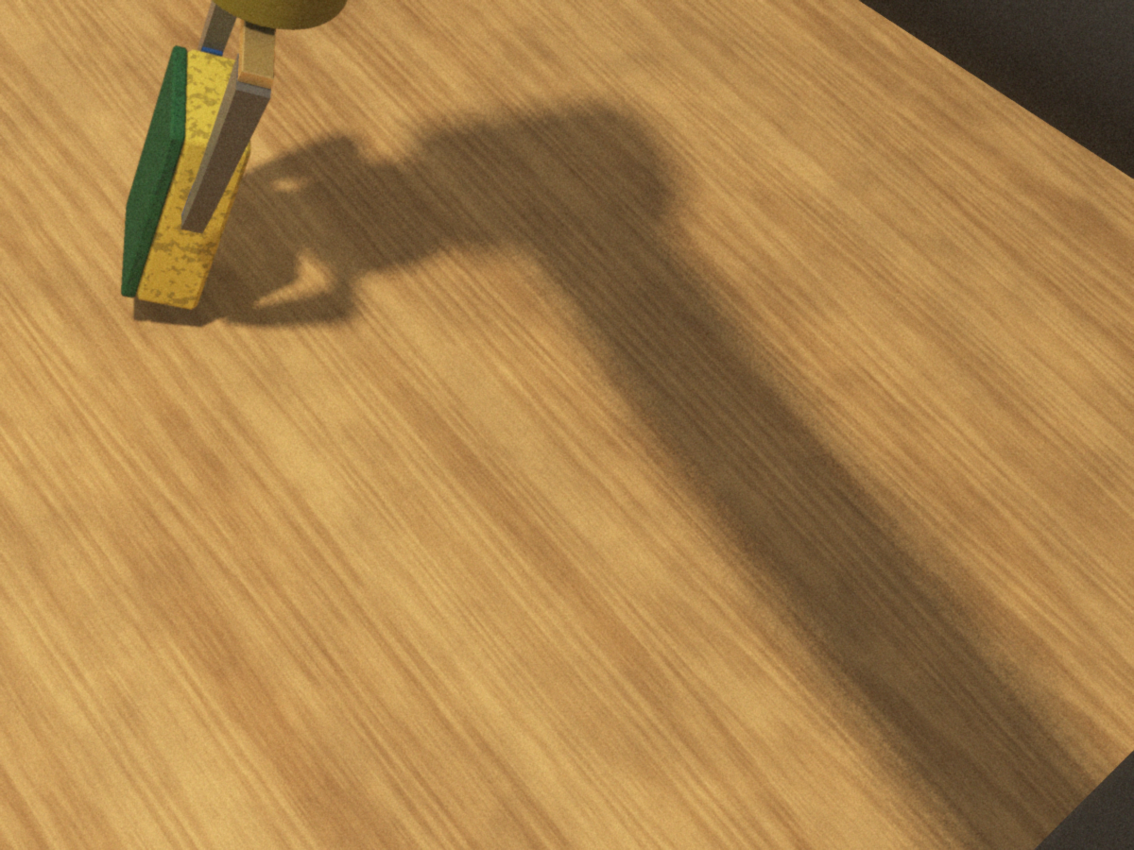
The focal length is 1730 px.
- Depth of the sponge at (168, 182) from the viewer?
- 69.6 cm.
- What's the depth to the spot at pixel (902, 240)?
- 90.7 cm.
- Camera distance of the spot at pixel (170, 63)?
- 71.6 cm.
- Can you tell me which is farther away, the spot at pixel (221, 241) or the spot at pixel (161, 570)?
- The spot at pixel (221, 241).
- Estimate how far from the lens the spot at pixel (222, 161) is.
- 64.9 cm.
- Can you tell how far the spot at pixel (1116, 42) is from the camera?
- 23.6 cm.
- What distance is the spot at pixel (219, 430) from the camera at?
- 73.0 cm.
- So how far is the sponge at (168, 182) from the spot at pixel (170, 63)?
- 5.6 cm.
